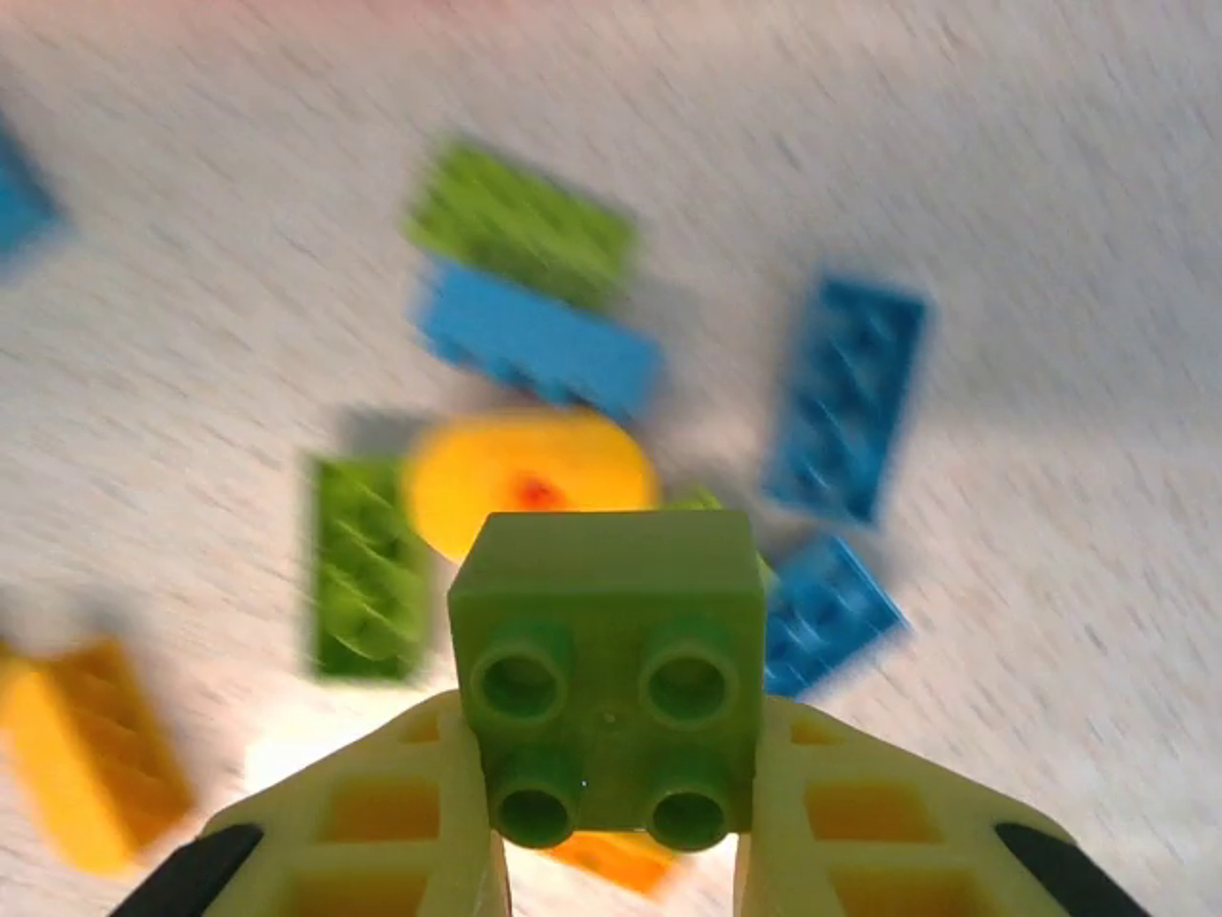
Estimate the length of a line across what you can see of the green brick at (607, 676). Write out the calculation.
Actual size: about 3.4 cm
Opposite edges: (605, 512), (610, 829)
Size in pixels = sqrt((610 - 605)^2 + (829 - 512)^2) = 317 px
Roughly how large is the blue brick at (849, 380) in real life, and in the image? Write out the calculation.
Actual size: about 6.2 cm
Opposite edges: (816, 514), (873, 286)
Size in pixels = sqrt((873 - 816)^2 + (514 - 286)^2) = 235 px
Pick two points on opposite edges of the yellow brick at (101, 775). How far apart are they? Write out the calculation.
Actual size: about 5.8 cm
Opposite edges: (43, 661), (140, 852)
Size in pixels = sqrt((140 - 43)^2 + (852 - 661)^2) = 214 px
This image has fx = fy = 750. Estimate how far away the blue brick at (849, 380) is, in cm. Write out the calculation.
Distance from the camera = focal length * actual size / size in pixels = 750 * 6.2 / 235 = 19.8 cm
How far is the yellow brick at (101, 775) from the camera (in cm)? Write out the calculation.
Distance from the camera = focal length * actual size / size in pixels = 750 * 5.8 / 214 = 20.3 cm
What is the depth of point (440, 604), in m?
0.223
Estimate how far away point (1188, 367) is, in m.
0.215
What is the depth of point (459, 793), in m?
0.069
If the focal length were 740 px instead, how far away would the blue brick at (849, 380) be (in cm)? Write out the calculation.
Distance from the camera = focal length * actual size / size in pixels = 740 * 6.2 / 235 = 19.5 cm
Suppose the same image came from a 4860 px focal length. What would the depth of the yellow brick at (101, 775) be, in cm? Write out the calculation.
Distance from the camera = focal length * actual size / size in pixels = 4860 * 5.8 / 214 = 131.7 cm
